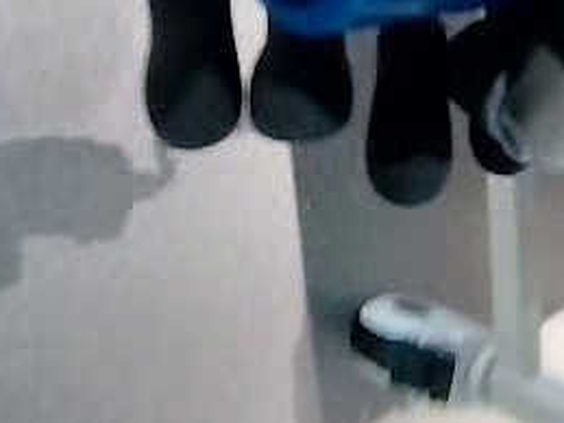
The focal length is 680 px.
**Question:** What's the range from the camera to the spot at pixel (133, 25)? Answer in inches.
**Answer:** 21.9 in

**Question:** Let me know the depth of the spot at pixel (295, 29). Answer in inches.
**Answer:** 4.2 in

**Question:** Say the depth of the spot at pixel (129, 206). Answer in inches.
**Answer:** 22.4 in

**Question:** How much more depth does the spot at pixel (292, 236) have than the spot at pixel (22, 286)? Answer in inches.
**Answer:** 3.7 in

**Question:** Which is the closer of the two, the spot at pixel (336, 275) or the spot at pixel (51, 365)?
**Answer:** The spot at pixel (51, 365)

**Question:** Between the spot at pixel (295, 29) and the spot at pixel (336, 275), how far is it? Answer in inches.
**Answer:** 22.3 in

